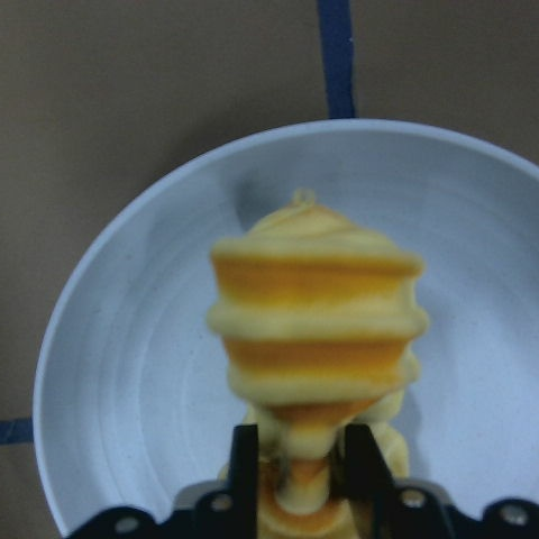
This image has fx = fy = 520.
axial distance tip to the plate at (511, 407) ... 2.5 centimeters
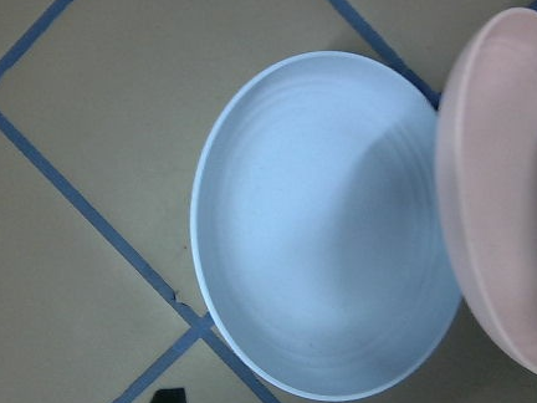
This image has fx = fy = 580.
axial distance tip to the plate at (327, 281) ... 21.2 centimeters
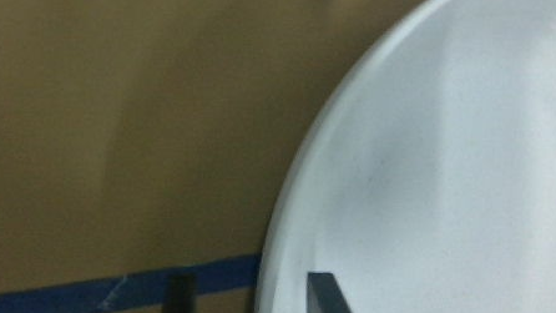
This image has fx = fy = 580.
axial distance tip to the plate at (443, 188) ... 3.9 centimeters
